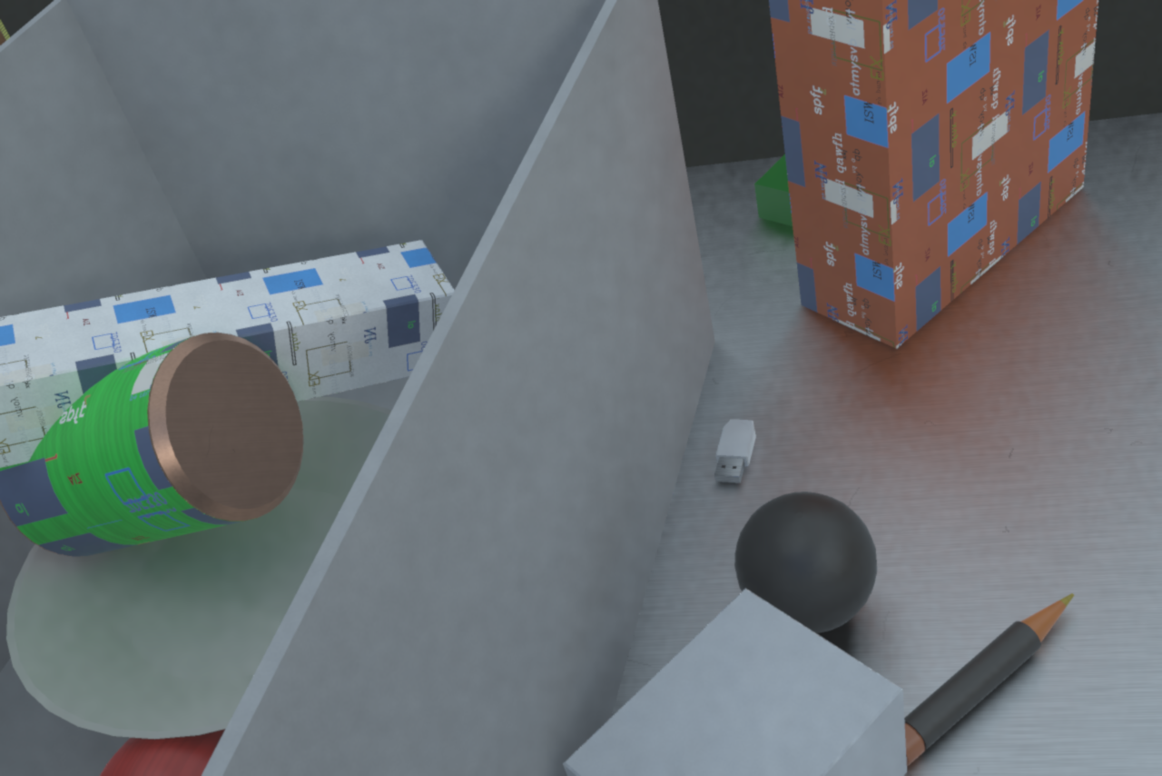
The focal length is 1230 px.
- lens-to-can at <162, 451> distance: 17.4 inches.
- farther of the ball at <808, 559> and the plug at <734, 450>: The plug.
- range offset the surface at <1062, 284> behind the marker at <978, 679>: 6.7 inches.
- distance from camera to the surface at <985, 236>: 25.0 inches.
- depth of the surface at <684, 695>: 17.0 inches.
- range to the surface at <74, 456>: 18.4 inches.
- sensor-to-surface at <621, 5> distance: 18.8 inches.
